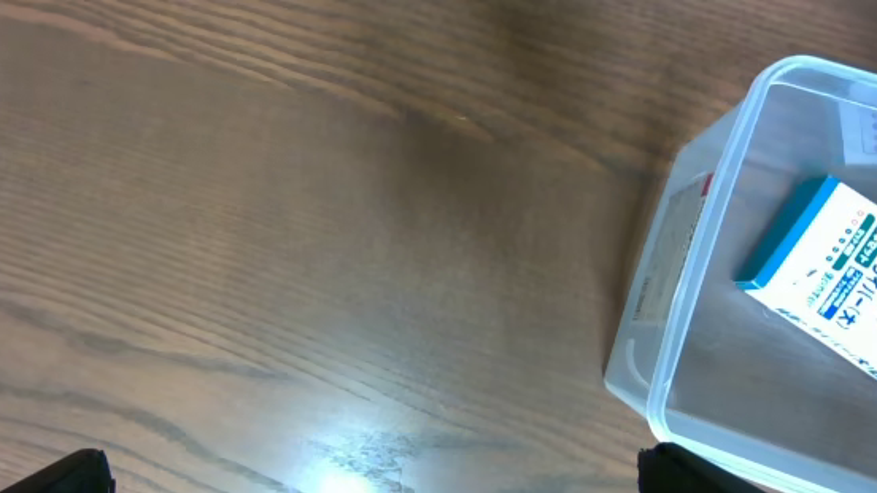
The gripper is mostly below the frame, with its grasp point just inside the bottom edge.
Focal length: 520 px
the container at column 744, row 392 ahead of fingertips along the gripper's axis	7.3 inches
the container left-right relation to gripper	Right
